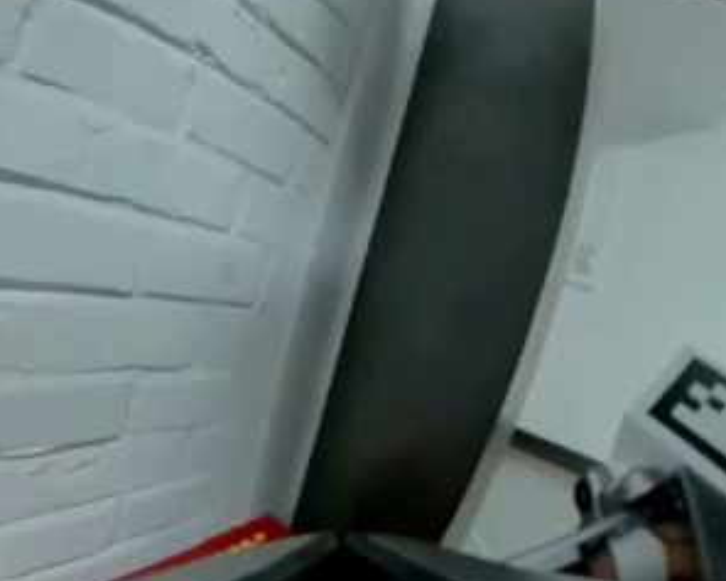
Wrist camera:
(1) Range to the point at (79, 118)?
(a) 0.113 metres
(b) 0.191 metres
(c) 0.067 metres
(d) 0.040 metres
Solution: (b)
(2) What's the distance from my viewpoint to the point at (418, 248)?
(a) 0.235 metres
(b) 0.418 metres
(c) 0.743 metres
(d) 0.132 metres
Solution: (b)
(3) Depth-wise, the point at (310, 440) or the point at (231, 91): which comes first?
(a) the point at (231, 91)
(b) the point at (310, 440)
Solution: (a)
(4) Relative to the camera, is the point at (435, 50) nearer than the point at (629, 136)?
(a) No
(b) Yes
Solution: (b)
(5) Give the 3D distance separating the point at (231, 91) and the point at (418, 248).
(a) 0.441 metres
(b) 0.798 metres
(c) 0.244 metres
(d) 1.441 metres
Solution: (c)
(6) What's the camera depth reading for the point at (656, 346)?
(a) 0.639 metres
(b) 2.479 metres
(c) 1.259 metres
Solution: (b)
